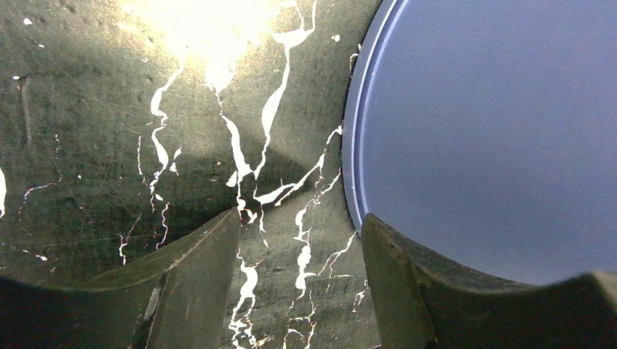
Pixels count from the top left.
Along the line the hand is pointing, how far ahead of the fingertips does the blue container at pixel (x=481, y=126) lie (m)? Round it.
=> 0.03 metres
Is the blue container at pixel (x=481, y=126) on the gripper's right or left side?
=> right
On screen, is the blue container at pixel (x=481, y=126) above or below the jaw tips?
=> above
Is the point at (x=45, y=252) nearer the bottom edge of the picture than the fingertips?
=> yes
